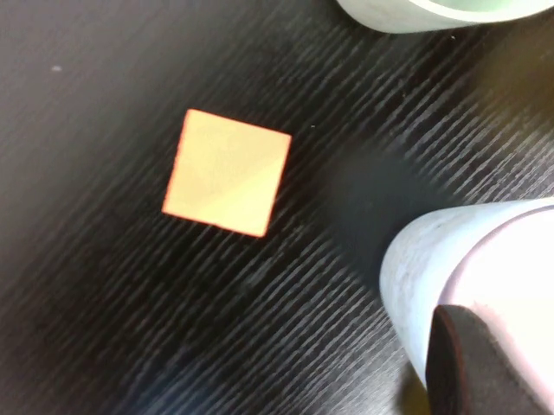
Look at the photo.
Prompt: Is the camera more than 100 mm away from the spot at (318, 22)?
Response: Yes.

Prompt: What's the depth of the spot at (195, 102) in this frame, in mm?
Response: 229 mm.

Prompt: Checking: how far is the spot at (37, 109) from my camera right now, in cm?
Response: 22.7 cm.

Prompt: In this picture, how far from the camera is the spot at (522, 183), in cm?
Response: 24.4 cm.

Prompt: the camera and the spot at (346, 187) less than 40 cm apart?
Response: Yes.

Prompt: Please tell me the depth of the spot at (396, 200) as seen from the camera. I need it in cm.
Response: 23.9 cm.

